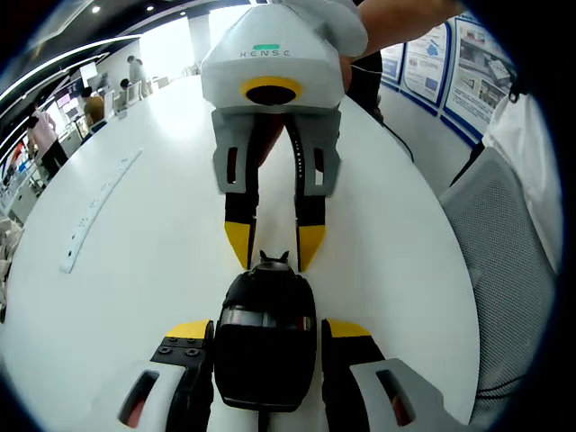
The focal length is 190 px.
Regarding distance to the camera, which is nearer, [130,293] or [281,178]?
[130,293]

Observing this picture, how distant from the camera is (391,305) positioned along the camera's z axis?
0.148 metres

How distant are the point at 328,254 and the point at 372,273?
4.9 centimetres

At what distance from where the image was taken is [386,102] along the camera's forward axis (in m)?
1.539

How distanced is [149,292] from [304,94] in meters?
0.205

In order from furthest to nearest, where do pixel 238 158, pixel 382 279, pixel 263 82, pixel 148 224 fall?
pixel 148 224, pixel 382 279, pixel 238 158, pixel 263 82

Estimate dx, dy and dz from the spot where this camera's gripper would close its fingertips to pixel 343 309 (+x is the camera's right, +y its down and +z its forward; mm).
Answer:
(55, 12, 34)

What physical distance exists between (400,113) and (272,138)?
2.023 meters

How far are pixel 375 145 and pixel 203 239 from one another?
1.187ft

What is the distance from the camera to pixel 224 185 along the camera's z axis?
0.457ft

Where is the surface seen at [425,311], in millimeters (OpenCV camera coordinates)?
(156, 87, 140)

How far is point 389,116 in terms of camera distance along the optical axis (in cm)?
155.9

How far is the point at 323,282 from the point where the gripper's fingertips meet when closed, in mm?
64

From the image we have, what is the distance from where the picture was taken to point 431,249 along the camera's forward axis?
18.3cm

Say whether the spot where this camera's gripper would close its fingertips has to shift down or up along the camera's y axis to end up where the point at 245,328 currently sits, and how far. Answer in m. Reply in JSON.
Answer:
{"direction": "up", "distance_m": 0.020}

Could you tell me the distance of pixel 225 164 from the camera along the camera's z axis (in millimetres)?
133

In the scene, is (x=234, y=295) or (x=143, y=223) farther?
(x=143, y=223)

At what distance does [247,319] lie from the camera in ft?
0.225

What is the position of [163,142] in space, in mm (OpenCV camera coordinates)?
(-247, -188, 333)

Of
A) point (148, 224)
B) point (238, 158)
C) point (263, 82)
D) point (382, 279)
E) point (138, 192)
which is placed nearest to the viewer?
point (263, 82)

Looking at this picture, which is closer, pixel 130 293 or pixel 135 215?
pixel 130 293

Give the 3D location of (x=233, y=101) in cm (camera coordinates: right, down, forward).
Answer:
(-2.2, -6.7, 8.2)

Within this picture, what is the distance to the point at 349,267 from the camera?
173 mm

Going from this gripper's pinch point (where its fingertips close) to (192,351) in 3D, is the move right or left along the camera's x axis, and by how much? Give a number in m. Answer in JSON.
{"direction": "left", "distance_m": 0.041}

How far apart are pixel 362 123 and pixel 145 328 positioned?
565 mm

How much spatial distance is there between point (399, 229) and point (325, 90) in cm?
19.6

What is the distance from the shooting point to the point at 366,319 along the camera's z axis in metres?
0.142
